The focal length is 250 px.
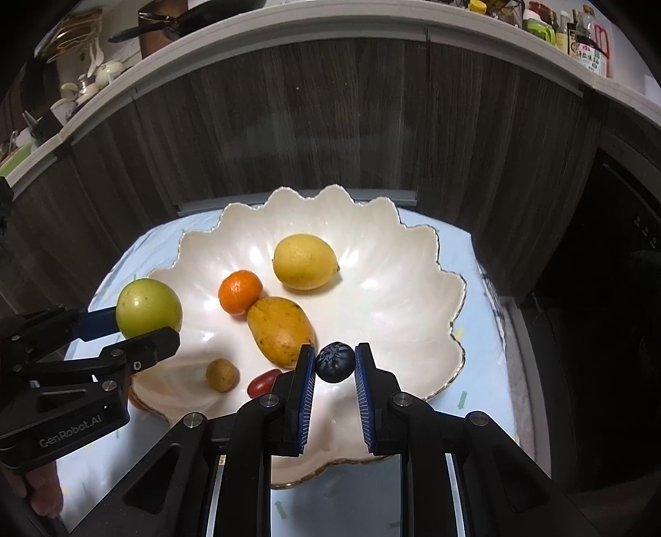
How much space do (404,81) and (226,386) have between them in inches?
19.25

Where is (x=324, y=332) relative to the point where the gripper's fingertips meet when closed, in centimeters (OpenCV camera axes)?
(-0.9, 0.8, 10.2)

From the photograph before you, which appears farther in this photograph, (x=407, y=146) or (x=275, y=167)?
(x=275, y=167)

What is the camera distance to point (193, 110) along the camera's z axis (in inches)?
14.22

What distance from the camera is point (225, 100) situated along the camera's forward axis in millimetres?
353

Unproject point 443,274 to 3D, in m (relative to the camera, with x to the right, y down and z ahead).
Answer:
(0.088, -0.008, 0.192)

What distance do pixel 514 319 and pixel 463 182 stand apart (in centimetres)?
53.3

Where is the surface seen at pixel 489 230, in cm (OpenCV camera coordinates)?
(37.8, -13.1, 52.6)

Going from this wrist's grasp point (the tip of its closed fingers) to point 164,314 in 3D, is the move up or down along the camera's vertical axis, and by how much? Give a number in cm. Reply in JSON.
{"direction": "up", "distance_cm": 1.8}

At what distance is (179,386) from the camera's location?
0.574ft

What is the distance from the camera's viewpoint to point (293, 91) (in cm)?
34.6

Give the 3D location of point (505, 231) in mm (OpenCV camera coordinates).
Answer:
(421, -132, 516)

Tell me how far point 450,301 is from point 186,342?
24.1cm

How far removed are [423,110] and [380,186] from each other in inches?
7.16

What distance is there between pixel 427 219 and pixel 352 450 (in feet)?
0.967

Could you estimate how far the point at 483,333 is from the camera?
210 mm

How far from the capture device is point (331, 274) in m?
0.244

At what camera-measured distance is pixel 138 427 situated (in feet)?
0.559

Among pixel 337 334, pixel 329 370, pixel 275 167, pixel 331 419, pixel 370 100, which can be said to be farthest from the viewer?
pixel 275 167

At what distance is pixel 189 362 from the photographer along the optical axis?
0.672 ft

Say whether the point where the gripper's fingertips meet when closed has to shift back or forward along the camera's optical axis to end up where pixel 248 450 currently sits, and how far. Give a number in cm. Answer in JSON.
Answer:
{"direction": "back", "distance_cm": 7.3}

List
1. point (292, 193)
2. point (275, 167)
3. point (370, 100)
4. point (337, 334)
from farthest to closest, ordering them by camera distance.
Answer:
point (275, 167) > point (370, 100) > point (292, 193) > point (337, 334)

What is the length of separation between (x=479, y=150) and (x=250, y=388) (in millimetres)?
528

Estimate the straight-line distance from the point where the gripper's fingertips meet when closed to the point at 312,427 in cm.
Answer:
8.4

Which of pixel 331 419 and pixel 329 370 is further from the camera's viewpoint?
pixel 331 419

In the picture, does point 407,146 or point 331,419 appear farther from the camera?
point 407,146

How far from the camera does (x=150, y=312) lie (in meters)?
0.121
